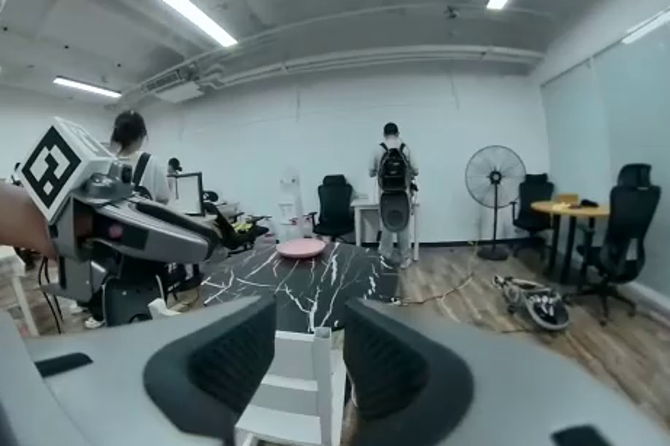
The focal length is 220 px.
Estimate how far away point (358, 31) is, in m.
2.89
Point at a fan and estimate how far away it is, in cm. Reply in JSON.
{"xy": [496, 173], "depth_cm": 222.6}
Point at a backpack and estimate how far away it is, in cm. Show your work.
Position in the image: (396, 167)
Endpoints: (394, 148), (394, 191)
Size in pixels = 191 - 148 = 43 px
True size ≈ 42.3 cm
Depth = focal length · true size / size in pixels = 220 · 42.3 / 43 = 216.4 cm
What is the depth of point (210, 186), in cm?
383.1
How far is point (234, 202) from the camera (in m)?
3.69
